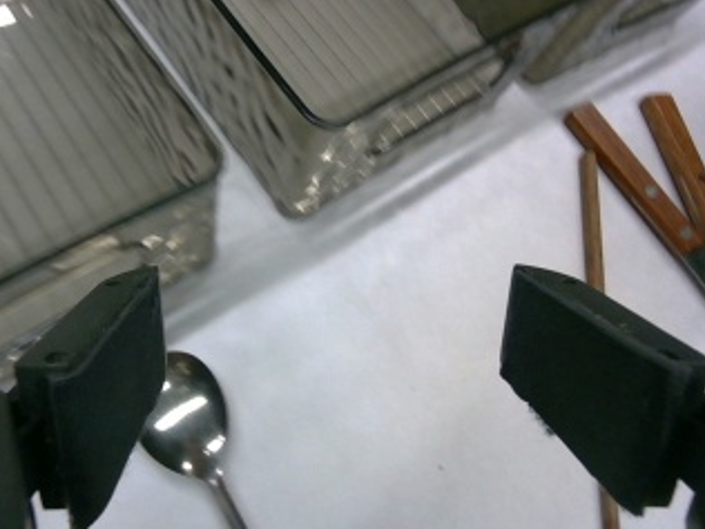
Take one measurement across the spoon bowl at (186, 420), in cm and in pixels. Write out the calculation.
Real size ≈ 3.1 cm
Opposite edges: (146, 449), (226, 437)
Size in pixels = √((226 − 146)² + (449 − 437)²) = 81 px
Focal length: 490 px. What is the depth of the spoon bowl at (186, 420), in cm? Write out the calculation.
Depth = focal length × real size ÷ size in pixels = 490 × 3.1 ÷ 81 = 18.8 cm
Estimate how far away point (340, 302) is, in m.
0.222
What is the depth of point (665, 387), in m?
0.064
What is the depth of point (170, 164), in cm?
22.9
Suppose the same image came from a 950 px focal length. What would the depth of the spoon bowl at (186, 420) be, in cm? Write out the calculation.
Depth = focal length × real size ÷ size in pixels = 950 × 3.1 ÷ 81 = 36.4 cm
